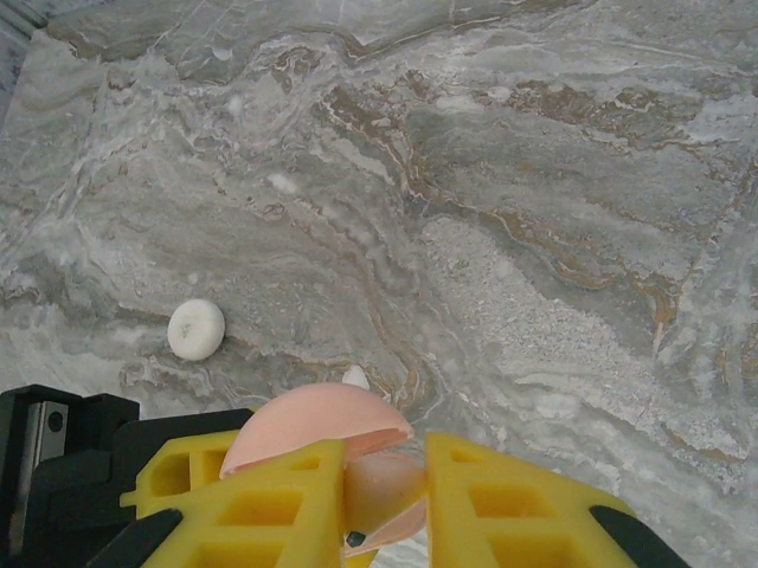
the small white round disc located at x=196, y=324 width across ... 48mm
